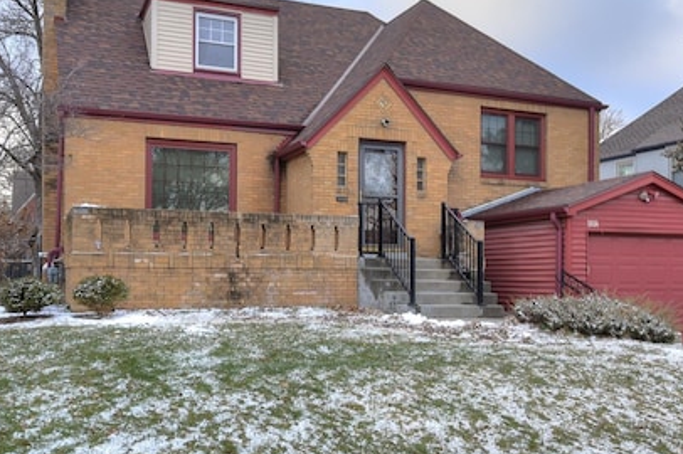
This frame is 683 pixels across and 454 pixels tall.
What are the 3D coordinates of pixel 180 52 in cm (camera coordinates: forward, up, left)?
(1622, 395, 364)

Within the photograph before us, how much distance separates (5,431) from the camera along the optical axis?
5581 millimetres

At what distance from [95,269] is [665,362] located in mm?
8492

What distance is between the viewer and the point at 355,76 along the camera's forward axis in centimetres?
1668

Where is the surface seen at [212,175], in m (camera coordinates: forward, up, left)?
(15.64, 1.12, 2.79)

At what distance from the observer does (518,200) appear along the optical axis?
53.7ft

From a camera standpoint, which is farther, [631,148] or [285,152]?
[631,148]

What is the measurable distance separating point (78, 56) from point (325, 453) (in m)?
12.8

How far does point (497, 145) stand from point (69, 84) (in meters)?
9.81

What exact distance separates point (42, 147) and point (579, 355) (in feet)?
35.3

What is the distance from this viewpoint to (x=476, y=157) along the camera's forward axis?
56.0ft

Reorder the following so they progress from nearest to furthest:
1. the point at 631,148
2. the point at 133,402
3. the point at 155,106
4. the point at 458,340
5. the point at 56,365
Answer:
1. the point at 133,402
2. the point at 56,365
3. the point at 458,340
4. the point at 155,106
5. the point at 631,148

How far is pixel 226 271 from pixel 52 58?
7.90 meters

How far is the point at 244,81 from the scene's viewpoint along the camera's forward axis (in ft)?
54.7

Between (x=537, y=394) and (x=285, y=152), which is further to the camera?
(x=285, y=152)

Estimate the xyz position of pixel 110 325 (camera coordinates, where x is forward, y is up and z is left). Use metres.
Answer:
(9.95, -1.33, 3.15)

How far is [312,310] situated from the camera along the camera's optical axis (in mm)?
12297

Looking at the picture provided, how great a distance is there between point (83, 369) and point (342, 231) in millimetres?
6588

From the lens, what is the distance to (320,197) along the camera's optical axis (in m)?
14.3

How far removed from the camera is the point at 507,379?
24.7ft

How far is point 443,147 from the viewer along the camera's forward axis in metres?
15.4

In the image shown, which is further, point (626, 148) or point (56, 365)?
point (626, 148)

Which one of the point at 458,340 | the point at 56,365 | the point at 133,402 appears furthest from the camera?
the point at 458,340
